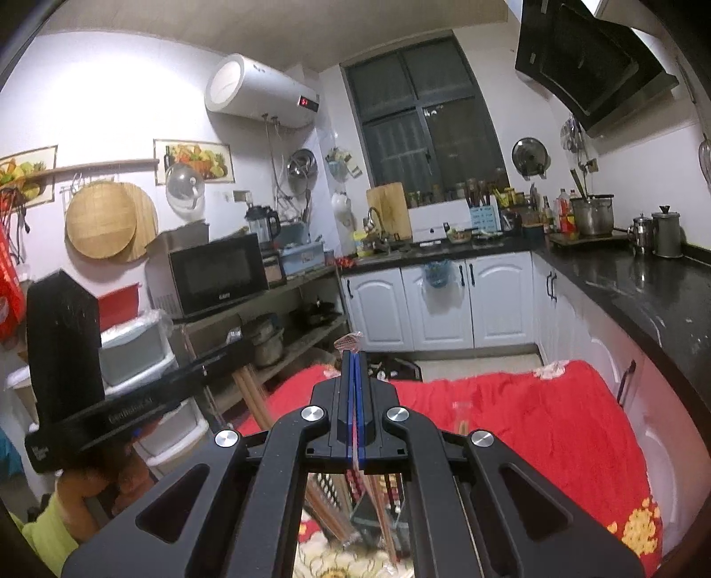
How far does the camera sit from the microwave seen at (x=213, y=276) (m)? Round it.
Maybe 0.98 meters.
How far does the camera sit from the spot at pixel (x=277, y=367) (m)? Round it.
Maybe 1.26 meters.
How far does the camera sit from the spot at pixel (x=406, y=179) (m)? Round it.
Maybe 2.20 meters.
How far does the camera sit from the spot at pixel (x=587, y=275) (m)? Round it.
Maybe 0.56 meters.
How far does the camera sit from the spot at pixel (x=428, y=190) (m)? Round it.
Maybe 2.11 meters.
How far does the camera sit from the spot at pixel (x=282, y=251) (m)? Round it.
Maybe 1.50 meters.
